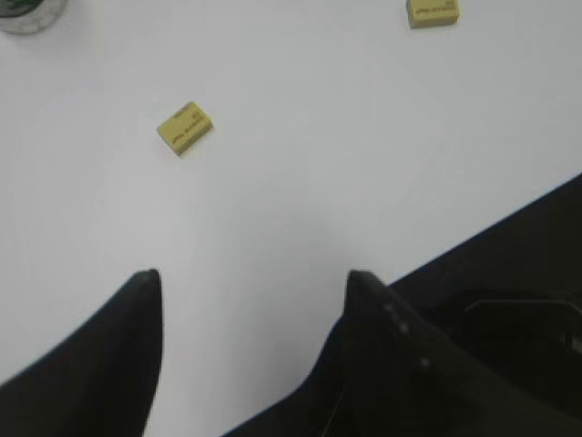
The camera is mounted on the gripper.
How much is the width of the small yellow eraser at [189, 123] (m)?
0.031

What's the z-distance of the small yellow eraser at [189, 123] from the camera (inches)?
13.7

